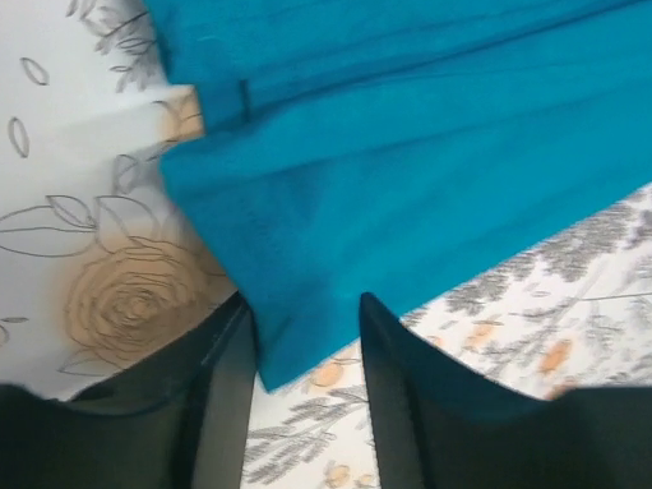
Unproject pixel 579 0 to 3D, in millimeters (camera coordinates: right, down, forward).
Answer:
(80, -77, 158)

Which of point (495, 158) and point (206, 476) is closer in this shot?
point (206, 476)

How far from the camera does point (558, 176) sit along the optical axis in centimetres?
19.2

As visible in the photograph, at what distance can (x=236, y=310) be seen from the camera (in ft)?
0.396

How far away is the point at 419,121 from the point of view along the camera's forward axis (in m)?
0.145

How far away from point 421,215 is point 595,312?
0.150 meters

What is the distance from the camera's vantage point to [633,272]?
262 mm

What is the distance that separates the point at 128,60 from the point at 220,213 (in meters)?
0.044

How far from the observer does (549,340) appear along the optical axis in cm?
25.3

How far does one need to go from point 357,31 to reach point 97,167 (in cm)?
7.4

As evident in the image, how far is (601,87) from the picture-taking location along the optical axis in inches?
6.93

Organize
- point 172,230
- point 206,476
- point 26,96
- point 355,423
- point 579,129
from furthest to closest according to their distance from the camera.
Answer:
1. point 355,423
2. point 579,129
3. point 172,230
4. point 26,96
5. point 206,476

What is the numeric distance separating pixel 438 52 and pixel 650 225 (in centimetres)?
17.1

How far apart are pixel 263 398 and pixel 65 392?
6.7cm

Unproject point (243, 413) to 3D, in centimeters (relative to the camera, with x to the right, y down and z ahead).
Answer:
(-2.0, 4.1, 12.0)

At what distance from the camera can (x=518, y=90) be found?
15.7 cm

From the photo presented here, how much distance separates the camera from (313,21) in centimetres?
12.1

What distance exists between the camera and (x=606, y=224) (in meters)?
0.230

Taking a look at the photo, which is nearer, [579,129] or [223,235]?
[223,235]

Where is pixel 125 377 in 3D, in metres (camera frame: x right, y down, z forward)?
(-0.033, 0.022, 0.081)

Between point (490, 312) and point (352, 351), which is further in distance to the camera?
point (490, 312)

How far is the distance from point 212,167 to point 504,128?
10.0cm

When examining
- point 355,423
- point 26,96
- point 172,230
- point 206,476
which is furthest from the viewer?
point 355,423
